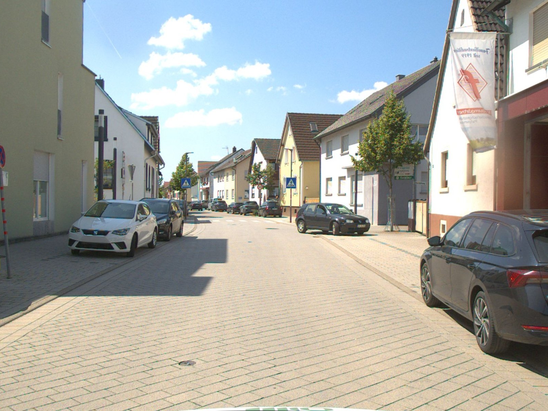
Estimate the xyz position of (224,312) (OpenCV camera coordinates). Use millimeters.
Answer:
(-680, 1411, 7608)

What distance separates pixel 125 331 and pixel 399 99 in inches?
1222

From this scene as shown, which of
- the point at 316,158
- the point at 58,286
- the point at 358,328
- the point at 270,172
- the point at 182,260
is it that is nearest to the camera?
the point at 358,328

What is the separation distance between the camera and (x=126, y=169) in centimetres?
3657

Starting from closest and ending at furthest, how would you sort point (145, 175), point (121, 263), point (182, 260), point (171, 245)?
point (121, 263) → point (182, 260) → point (171, 245) → point (145, 175)

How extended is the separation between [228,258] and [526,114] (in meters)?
8.13

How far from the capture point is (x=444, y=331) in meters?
7.02

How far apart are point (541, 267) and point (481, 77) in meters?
10.6

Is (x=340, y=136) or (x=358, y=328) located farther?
(x=340, y=136)

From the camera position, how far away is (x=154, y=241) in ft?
57.1

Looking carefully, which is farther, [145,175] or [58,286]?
[145,175]

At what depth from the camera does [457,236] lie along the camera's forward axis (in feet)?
25.5

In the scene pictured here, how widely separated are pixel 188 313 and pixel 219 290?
195cm

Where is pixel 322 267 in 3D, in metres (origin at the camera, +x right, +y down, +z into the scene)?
(1.15, 1.42, 13.28)

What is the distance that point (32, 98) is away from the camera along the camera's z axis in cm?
1798

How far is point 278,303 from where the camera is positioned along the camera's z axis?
27.6ft

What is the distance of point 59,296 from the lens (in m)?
8.82

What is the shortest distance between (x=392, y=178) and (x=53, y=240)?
55.4ft

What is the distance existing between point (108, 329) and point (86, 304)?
5.69ft

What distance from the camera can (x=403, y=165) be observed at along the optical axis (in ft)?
94.1

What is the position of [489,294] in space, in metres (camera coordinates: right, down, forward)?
(2.33, 0.91, 6.04)

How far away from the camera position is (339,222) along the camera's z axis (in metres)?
25.2
